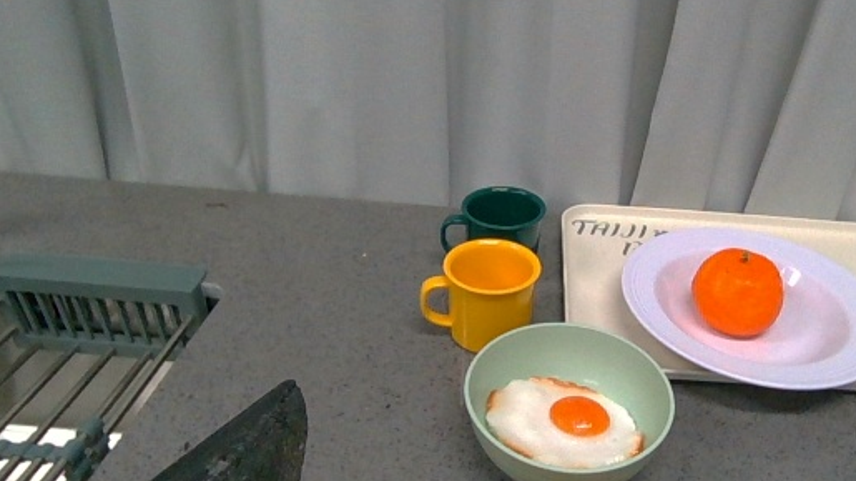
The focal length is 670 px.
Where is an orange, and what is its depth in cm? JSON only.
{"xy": [737, 287], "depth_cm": 54.1}
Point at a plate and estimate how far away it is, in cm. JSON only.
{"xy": [828, 340], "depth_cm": 56.7}
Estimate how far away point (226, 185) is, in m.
0.752
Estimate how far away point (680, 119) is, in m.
0.663
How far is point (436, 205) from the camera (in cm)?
74.8
